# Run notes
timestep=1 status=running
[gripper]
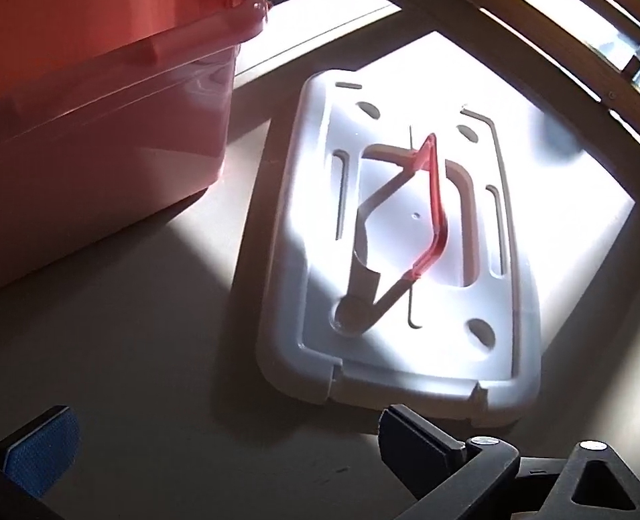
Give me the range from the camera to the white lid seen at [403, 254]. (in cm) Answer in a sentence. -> The z-distance from the camera to the white lid seen at [403, 254] is 34.4 cm.
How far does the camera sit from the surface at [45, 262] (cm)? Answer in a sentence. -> The surface at [45, 262] is at a depth of 30.2 cm.
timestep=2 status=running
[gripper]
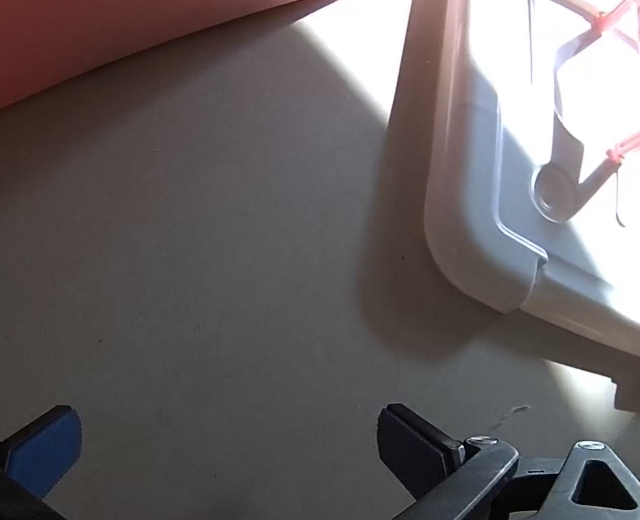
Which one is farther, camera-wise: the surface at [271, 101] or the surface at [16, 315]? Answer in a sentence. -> Between the surface at [16, 315] and the surface at [271, 101], the one that lies farther from the camera is the surface at [271, 101].
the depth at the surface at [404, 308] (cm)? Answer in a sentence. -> The photo places the surface at [404, 308] at a depth of 19.9 cm.
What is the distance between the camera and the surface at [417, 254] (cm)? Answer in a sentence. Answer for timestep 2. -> In camera coordinates, the surface at [417, 254] has a depth of 20.5 cm.
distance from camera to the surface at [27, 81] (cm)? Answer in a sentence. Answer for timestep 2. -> The surface at [27, 81] appears at a camera distance of 18.2 cm.
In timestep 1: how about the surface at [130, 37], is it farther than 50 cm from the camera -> no
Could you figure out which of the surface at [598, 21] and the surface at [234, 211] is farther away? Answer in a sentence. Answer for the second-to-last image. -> Out of the surface at [598, 21] and the surface at [234, 211], the one further from the camera is the surface at [598, 21].
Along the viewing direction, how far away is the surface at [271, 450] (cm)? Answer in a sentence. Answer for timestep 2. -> Seen from the camera, the surface at [271, 450] lies at a depth of 17.8 cm.
